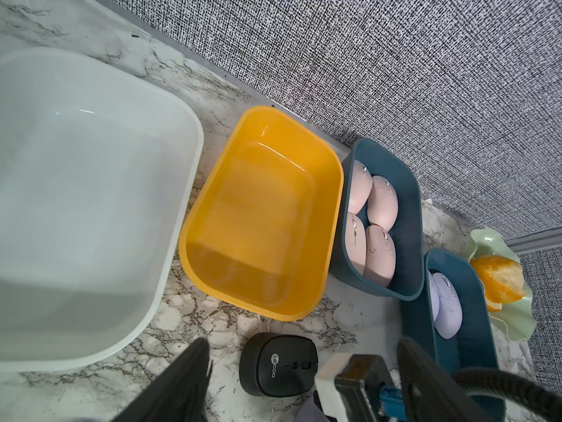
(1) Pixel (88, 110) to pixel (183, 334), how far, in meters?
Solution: My estimate is 0.253 m.
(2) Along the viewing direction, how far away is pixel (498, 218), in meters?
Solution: Around 0.584 m.
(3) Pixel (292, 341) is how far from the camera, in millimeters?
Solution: It's about 267 mm away.
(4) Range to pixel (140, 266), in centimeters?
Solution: Pixel (140, 266) sits about 25.3 cm away.
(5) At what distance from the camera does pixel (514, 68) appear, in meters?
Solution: 0.324 m from the camera.
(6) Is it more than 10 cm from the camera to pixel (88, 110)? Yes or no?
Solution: yes
